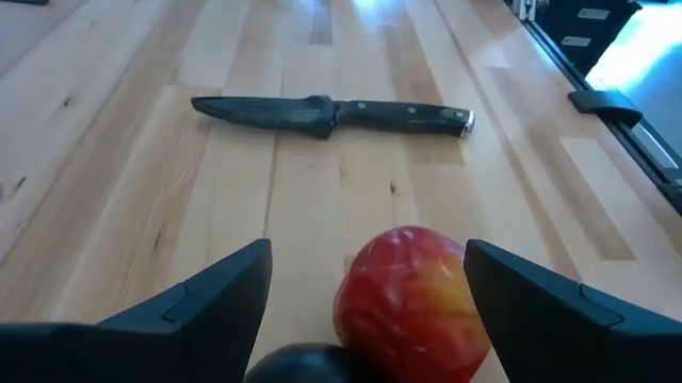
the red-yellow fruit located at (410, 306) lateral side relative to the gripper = right
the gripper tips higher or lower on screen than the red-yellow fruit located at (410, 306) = higher
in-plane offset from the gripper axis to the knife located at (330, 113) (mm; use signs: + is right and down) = (-19, -27)
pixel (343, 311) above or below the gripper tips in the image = below
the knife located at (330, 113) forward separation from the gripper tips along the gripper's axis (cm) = 14.5
